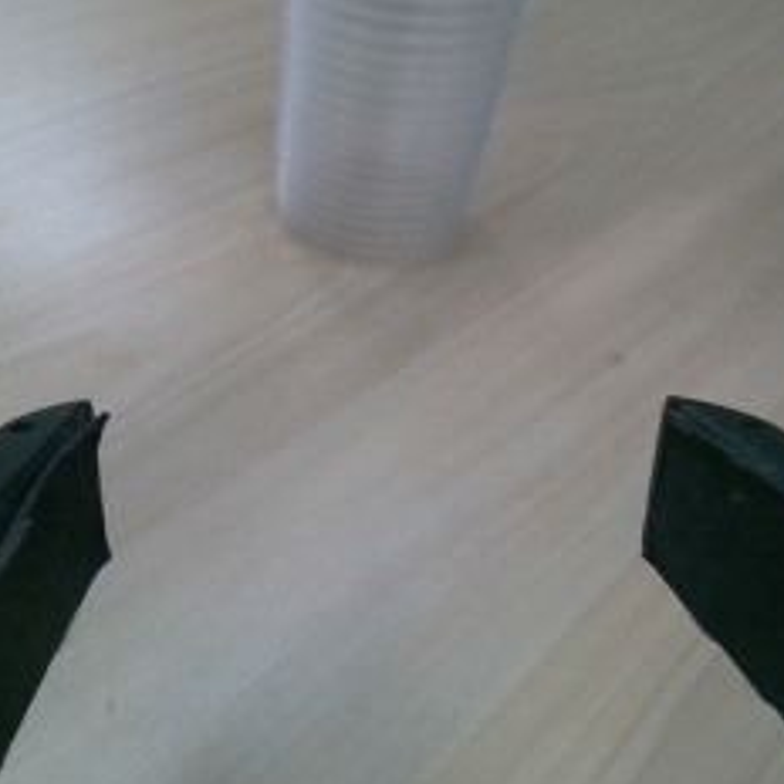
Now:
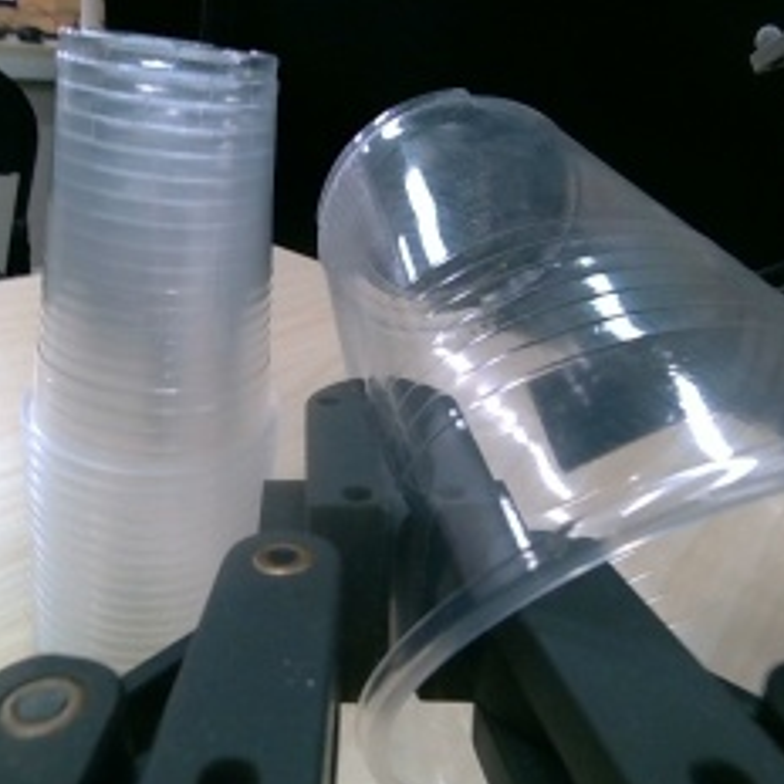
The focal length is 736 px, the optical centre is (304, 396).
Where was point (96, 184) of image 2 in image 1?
out of view
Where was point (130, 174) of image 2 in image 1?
out of view
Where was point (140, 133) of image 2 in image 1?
out of view
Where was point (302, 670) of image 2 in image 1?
on the gripper
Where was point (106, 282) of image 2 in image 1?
out of view
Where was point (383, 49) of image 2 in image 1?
out of view
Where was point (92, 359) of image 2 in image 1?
out of view
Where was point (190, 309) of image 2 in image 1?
out of view
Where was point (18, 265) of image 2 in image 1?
out of view
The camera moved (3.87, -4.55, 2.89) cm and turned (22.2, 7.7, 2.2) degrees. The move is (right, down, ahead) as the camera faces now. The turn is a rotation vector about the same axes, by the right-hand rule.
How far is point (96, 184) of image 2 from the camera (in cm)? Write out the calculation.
Match in image 1: out of view, so can't triangulate
Depth by eye ≈ 15.8 cm
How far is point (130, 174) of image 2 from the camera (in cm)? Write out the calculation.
Match in image 1: out of view, so can't triangulate
Depth by eye ≈ 15.7 cm
